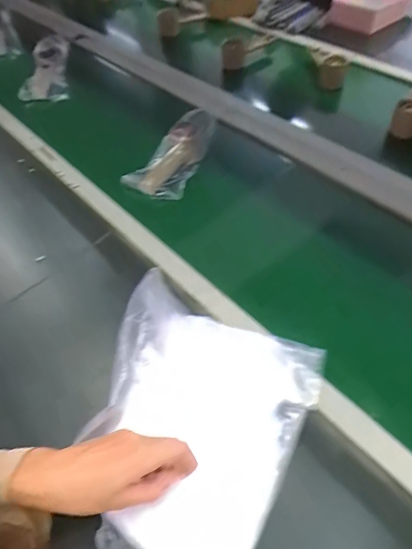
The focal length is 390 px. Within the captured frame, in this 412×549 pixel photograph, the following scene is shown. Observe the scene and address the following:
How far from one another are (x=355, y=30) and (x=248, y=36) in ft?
0.99

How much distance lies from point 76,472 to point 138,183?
1.556 feet

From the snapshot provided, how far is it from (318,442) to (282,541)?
123 millimetres

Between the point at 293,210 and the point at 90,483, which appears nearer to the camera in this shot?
the point at 90,483

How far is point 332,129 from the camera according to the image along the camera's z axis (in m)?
0.93

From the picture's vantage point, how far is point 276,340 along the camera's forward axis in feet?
1.57

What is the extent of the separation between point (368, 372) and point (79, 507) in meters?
0.35

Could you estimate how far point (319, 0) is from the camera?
1108 mm

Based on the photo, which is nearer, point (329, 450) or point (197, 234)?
point (329, 450)

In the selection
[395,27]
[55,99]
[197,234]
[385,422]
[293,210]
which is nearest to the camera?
[385,422]

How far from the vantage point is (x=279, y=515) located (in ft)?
1.47

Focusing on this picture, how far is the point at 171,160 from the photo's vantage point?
2.203ft

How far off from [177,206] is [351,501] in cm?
48.8

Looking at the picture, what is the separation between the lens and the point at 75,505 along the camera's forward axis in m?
0.33

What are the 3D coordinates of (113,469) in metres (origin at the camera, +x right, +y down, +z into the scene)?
(-0.079, 0.168, 0.336)

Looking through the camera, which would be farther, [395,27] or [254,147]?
[395,27]

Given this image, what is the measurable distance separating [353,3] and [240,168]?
25.56 inches

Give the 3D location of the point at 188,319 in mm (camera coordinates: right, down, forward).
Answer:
(-22, 56, 488)

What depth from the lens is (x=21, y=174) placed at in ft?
2.57

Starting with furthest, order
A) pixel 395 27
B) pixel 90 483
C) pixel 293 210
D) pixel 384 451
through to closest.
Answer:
pixel 395 27
pixel 293 210
pixel 384 451
pixel 90 483

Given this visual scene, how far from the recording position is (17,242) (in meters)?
0.94

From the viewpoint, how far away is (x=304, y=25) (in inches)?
40.38

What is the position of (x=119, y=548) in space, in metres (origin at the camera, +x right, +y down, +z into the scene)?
(-0.081, 0.258, 0.367)
